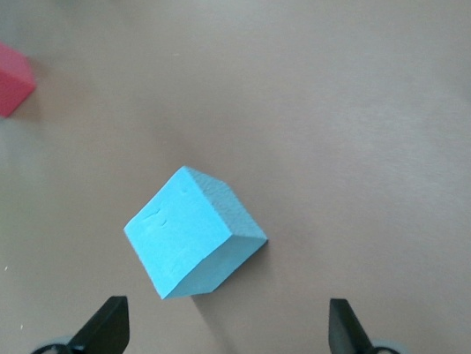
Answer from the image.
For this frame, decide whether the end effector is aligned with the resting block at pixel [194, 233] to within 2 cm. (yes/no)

no

